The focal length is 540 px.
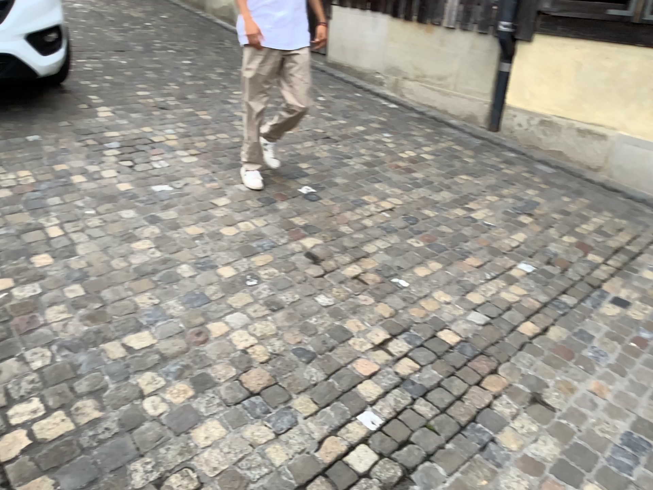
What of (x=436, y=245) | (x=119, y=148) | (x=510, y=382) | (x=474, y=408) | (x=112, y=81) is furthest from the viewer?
(x=112, y=81)

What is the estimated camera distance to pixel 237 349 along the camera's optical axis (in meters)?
2.02

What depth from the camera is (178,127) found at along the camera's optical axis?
159 inches

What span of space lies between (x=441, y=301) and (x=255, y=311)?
848mm

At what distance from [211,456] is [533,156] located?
3.80 meters

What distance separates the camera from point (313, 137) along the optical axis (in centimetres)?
423

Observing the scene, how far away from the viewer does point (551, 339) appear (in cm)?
230

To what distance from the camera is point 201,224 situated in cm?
280

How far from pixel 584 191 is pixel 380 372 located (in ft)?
8.67

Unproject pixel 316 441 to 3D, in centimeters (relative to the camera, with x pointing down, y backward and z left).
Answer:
(62, -170, 2)

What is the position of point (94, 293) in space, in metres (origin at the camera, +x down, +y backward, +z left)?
(0.19, -2.19, 0.92)

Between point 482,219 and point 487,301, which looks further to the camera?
point 482,219

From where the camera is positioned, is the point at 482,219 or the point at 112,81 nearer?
the point at 482,219

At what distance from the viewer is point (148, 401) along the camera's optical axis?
1.75m

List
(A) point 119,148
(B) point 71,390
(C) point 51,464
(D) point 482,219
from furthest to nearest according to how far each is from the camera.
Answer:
(A) point 119,148 > (D) point 482,219 > (B) point 71,390 > (C) point 51,464

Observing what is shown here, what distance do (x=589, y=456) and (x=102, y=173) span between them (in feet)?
9.18

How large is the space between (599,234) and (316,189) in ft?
5.68

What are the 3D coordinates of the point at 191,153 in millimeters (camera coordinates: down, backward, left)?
(-619, -3633, 872)

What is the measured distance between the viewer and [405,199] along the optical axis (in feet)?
11.2

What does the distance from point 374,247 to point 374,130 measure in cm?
205

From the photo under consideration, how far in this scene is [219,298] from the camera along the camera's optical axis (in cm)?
227

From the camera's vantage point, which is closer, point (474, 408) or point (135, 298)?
point (474, 408)

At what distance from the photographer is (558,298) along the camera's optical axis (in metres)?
2.59
